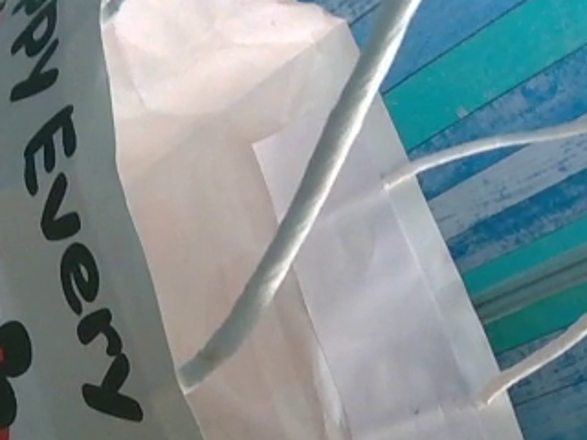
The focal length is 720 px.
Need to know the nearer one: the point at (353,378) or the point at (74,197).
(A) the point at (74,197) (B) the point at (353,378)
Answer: A
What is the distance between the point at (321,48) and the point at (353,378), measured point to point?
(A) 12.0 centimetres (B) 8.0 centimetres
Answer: A
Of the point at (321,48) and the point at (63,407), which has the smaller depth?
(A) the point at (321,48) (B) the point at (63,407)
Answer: B
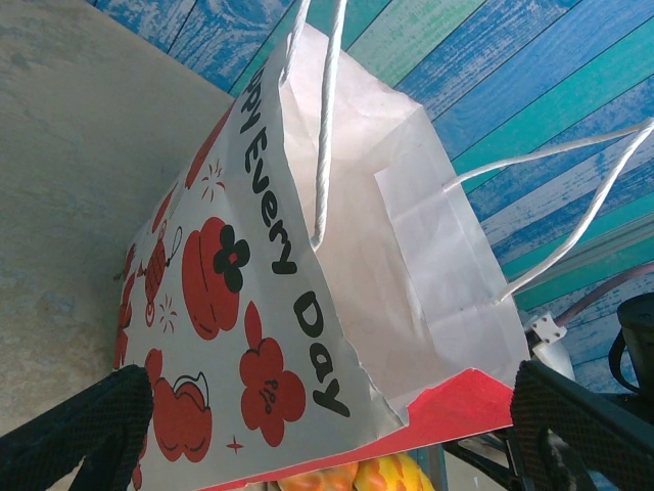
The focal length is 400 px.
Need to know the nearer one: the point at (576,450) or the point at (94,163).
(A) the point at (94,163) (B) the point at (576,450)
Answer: B
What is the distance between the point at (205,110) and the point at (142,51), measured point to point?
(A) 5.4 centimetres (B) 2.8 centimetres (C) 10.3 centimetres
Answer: C
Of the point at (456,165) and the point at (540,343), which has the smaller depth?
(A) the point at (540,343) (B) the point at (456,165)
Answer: A
